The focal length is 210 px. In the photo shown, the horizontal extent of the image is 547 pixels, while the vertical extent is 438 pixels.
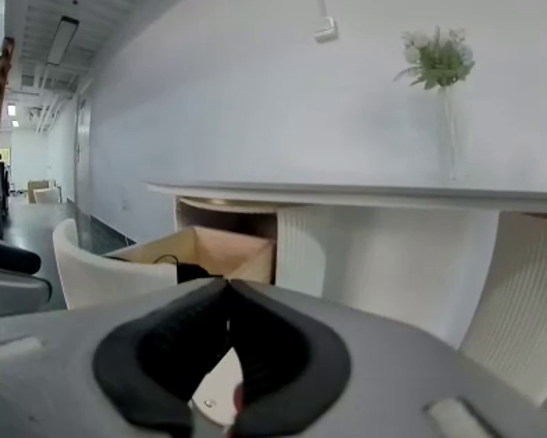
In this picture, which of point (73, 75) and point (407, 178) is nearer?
point (407, 178)

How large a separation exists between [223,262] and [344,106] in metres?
0.676

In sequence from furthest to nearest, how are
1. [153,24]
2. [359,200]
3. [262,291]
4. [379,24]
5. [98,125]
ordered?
[98,125]
[153,24]
[379,24]
[359,200]
[262,291]

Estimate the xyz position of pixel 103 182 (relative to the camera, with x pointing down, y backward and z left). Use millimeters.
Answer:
(-344, -1884, 1910)

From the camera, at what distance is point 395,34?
0.548 meters

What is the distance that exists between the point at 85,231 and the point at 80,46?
8.970 feet

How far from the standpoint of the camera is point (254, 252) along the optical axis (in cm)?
44.1

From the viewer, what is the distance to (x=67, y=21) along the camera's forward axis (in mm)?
834

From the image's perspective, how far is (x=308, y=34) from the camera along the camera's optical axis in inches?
26.72

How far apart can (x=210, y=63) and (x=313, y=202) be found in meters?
1.114

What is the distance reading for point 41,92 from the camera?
210.3cm

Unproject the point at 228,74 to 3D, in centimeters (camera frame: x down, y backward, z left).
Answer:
(-72.8, -88.6, 20.4)

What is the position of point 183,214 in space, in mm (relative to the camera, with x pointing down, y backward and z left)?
(-5, -474, 214)

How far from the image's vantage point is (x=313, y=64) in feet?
2.329

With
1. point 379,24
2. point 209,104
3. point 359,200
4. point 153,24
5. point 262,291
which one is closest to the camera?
point 262,291

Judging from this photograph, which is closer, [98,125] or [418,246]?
[418,246]

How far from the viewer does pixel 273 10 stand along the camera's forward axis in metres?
0.702

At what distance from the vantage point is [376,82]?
2.083ft

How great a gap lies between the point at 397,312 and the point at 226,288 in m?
0.867

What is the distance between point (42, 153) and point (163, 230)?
6.540m

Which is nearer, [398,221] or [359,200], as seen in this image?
[359,200]

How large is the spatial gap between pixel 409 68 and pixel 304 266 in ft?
1.703

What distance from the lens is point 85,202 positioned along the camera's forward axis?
239.2 cm
